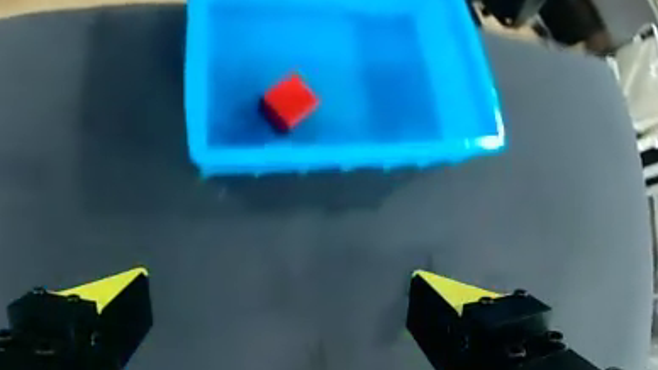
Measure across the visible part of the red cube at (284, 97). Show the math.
Actual span ≈ 3.2 cm
Endpoints: (273, 85), (303, 119)
Apparent span = √((303 - 273)² + (119 - 85)²) = 45 px
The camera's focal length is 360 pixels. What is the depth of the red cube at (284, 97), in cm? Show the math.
Depth = focal length × actual span / apparent span = 360 × 3.2 / 45 = 25.6 cm
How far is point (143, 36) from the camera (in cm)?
27.3
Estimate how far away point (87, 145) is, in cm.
24.0
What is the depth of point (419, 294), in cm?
9.1
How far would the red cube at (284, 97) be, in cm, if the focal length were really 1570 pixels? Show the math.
Depth = focal length × actual span / apparent span = 1570 × 3.2 / 45 = 111.6 cm
